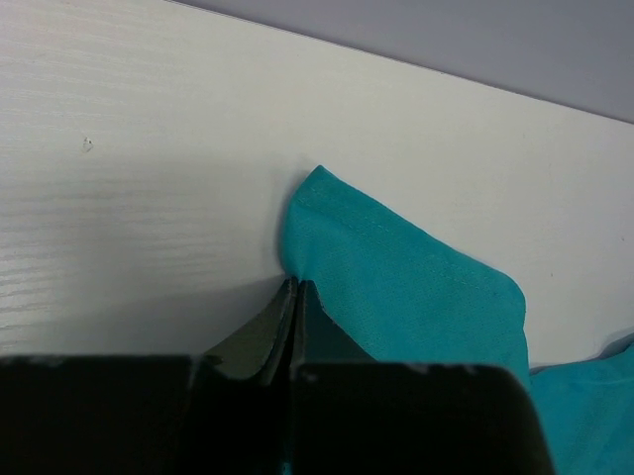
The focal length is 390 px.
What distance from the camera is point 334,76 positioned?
16.9 centimetres

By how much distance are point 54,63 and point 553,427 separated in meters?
0.302

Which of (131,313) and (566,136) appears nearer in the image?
(131,313)

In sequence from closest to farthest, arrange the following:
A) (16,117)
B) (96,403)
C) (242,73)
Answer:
(96,403)
(16,117)
(242,73)

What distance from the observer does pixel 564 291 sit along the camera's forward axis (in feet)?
0.805

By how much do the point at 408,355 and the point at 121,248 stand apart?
0.411 ft

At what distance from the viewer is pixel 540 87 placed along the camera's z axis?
0.242 m

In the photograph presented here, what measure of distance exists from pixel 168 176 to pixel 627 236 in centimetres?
32.6

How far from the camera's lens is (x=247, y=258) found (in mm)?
146

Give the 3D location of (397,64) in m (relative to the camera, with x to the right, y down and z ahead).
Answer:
(0.040, -0.086, 0.187)

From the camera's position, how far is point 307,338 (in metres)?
0.087

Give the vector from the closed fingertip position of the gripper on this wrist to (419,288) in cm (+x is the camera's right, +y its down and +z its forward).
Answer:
(5.3, 0.4, 2.8)

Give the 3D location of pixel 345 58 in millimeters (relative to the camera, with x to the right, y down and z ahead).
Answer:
(13, -81, 172)

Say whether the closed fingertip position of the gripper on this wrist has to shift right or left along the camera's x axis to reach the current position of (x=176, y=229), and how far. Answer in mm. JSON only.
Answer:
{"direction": "left", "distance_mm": 43}

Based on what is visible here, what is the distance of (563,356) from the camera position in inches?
9.51

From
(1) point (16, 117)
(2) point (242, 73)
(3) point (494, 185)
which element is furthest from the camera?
(3) point (494, 185)

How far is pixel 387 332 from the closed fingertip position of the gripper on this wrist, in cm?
4.7

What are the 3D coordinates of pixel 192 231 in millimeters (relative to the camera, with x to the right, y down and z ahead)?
(-43, -4, 137)

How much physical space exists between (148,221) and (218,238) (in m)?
0.025

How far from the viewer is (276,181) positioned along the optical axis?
6.05 inches

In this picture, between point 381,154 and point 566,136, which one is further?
point 566,136

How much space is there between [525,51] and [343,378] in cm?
26.0

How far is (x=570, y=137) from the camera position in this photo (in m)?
0.258

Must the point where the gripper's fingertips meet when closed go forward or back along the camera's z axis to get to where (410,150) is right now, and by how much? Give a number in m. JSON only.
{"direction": "forward", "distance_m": 0.039}

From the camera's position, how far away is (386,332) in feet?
0.555
